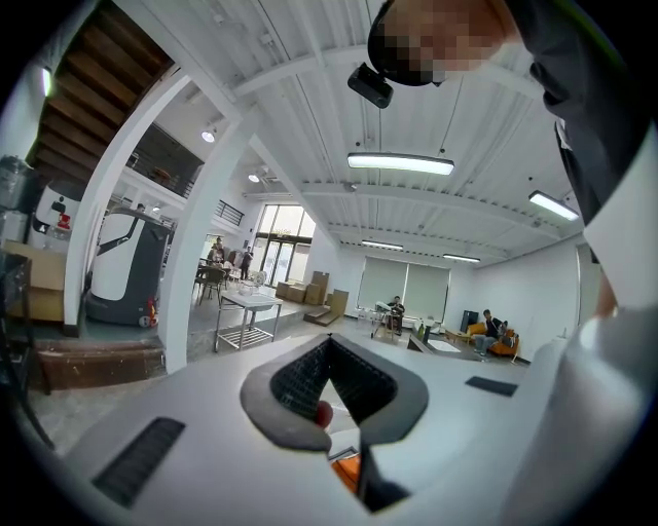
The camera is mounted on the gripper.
> What distance is the point at x=342, y=195 from the camera at? Use metres. Digits only.
2.53
> Distance between the point at x=342, y=195 and the point at x=309, y=291 please
Use metres. Digits only.
3.73
> Find the distance between the point at x=261, y=214 and the point at x=266, y=120. Use metres. Digits only.
4.63
> Is the point at x=224, y=149 nearer the camera than the point at x=391, y=149 is?
Yep.
> How far back from the lens is the point at x=266, y=120? Use metres. Digits only.
1.42
